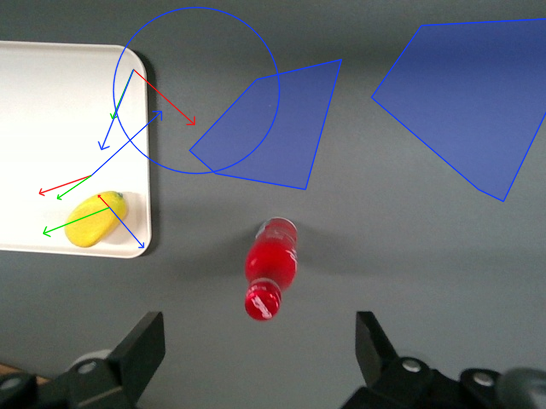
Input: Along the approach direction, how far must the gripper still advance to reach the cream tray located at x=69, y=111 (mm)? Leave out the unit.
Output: 275
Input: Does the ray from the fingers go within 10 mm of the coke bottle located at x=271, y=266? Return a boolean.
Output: False
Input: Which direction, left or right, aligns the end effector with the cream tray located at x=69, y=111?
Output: left
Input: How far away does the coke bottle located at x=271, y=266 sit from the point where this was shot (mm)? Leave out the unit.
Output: 296
